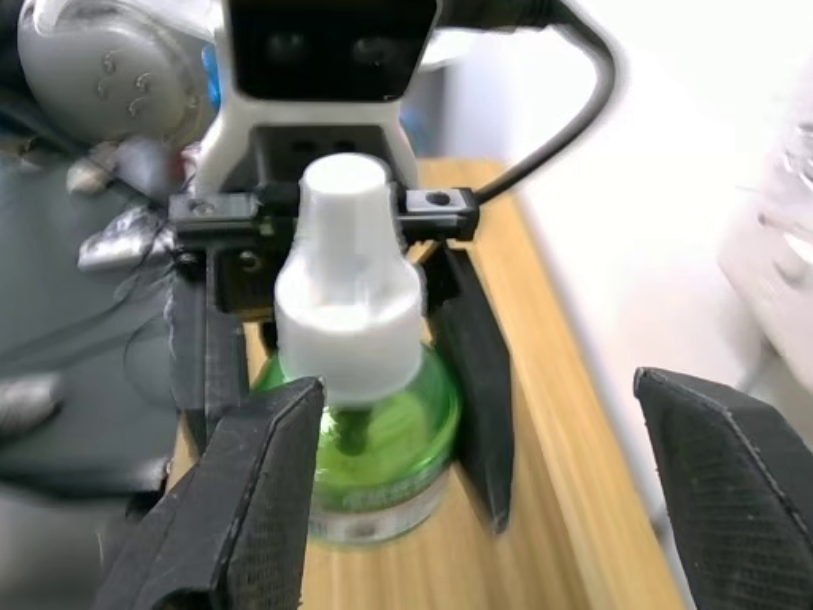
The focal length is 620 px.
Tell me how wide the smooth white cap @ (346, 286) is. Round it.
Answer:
3 cm
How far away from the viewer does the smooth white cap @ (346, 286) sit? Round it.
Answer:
11 cm
